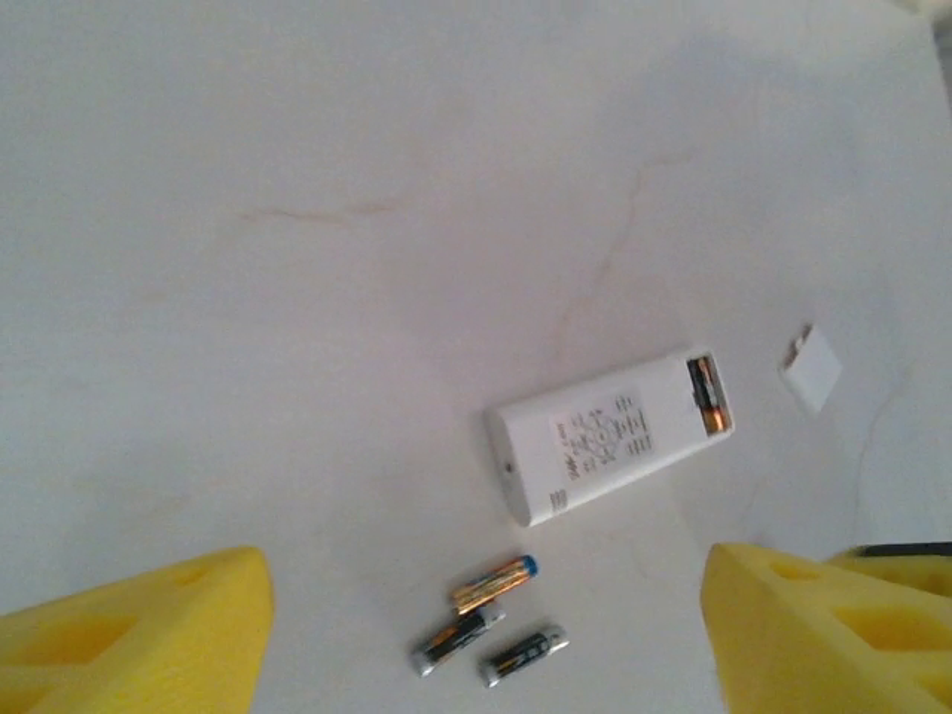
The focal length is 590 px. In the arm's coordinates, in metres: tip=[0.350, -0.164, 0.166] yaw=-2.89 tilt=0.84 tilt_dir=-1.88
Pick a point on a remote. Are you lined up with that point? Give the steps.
Remote: at (595, 444)
Going straight down, the gripper lands at: (284, 528)
Error right in the picture ≈ 0.138 m
Error up in the picture ≈ 0.036 m
Picture right, in the arm's axes = (cos(yaw), sin(yaw)) = (cos(-2.89), sin(-2.89)) = (-0.969, -0.249)
Picture up, in the arm's axes = (-sin(yaw), cos(yaw)) = (0.249, -0.969)
Move = error right × picture right + error up × picture up = 0.138 × (-0.969, -0.249) + 0.036 × (0.249, -0.969) = (-0.125, -0.069) m
New position = tip + move = (0.350, -0.164) + (-0.125, -0.069) = (0.225, -0.233) m
Length of the move = √((-0.125)² + (-0.069)²) = 0.143 m
Lined up (within 0.02 m)? 0.143 ≥ 0.02, so no
